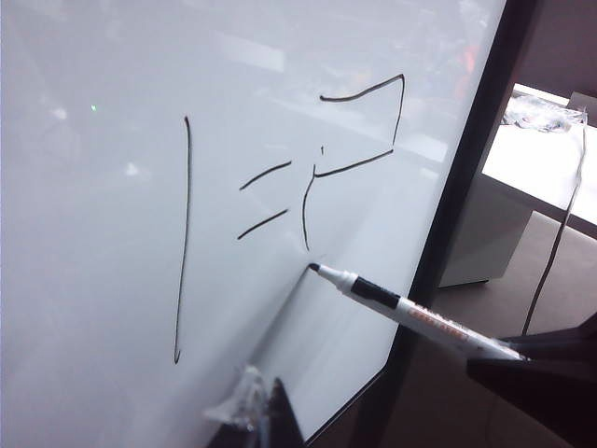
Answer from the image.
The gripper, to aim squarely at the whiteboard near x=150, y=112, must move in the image up.
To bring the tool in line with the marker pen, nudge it right.
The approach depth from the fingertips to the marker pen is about 116 mm.
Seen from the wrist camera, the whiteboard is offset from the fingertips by 44 mm left.
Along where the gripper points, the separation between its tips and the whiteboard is 79 mm.
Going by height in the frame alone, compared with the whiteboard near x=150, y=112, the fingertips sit lower.
